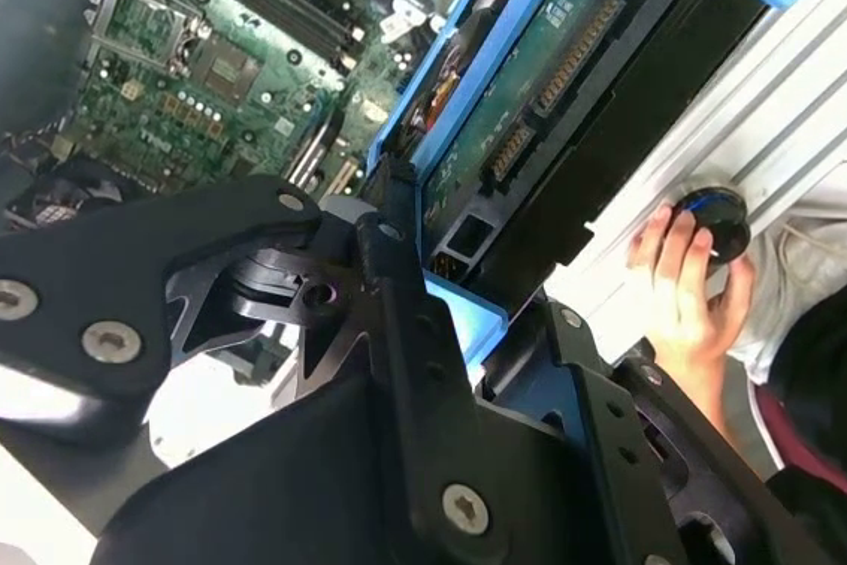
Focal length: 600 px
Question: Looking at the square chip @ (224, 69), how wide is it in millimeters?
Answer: 44

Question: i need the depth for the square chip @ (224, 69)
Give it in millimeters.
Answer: 440

